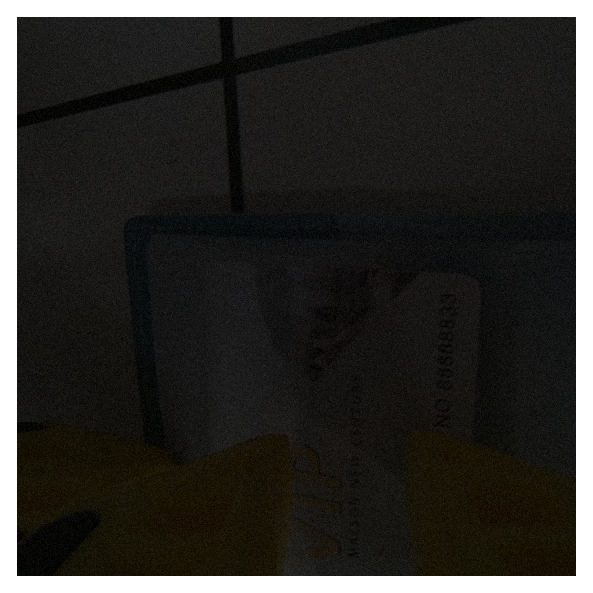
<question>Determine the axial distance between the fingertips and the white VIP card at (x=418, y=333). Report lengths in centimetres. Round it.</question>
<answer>1cm</answer>
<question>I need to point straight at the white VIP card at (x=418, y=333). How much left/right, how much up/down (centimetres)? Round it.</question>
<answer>1cm to the right and 2cm up</answer>
